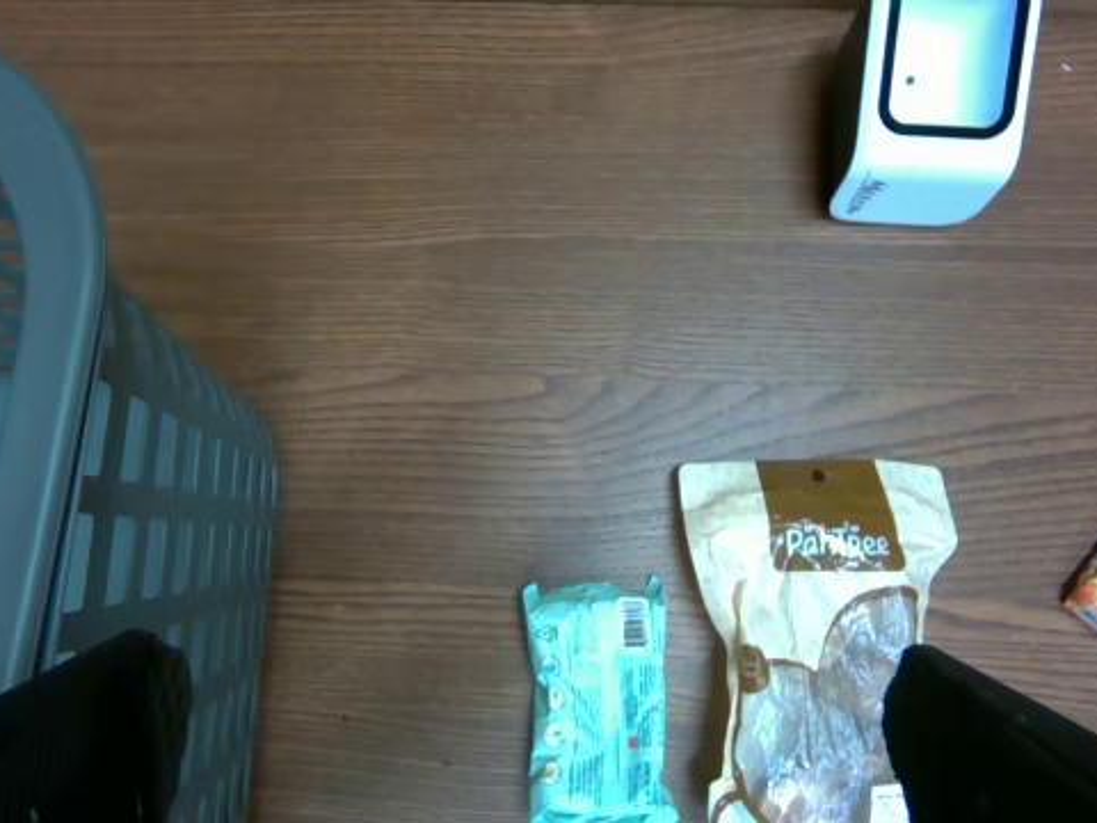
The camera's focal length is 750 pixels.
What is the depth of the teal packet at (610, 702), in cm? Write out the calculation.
True span ≈ 6.7 cm
Edge pixels: (536, 707), (664, 699)
Span in pixels = √((664 - 536)² + (707 - 699)²) = 128 px
Distance from the camera = focal length · true span / span in pixels = 750 · 6.7 / 128 = 39.3 cm
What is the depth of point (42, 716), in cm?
7.2
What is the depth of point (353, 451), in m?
0.435
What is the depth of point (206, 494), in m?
0.292
